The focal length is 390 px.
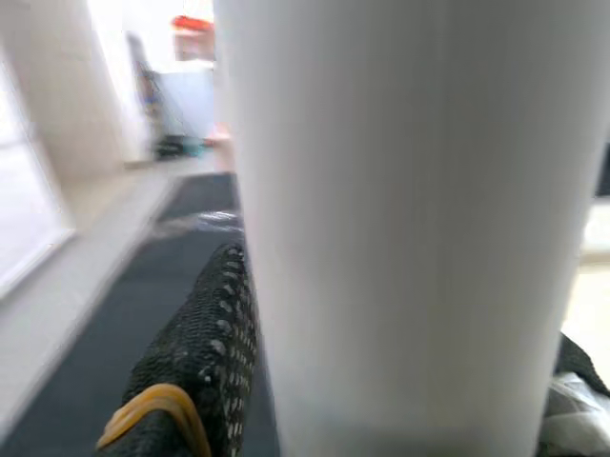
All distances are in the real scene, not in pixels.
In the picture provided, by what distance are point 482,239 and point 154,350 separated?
5.2cm

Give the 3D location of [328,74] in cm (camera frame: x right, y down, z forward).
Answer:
(0.2, -1.5, 3.8)

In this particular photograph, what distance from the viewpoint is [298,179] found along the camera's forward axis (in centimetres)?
4.4

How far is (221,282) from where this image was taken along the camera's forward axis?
0.241 feet

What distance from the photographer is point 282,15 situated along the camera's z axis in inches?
1.51

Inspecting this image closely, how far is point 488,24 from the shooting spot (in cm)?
3.4

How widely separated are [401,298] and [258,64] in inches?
1.26

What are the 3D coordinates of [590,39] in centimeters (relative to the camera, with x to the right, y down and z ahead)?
(2.6, -1.8, 3.5)

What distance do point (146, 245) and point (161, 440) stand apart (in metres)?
0.519

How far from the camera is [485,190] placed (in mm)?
40

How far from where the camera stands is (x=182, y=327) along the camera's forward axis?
6.4 centimetres

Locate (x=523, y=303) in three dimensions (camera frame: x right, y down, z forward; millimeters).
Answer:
(27, 10, 48)

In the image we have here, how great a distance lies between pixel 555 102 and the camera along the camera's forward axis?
0.124 ft

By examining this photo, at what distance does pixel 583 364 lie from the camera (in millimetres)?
64

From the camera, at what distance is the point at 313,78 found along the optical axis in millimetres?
39

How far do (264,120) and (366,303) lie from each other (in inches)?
1.00

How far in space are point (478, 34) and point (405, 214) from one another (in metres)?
0.018
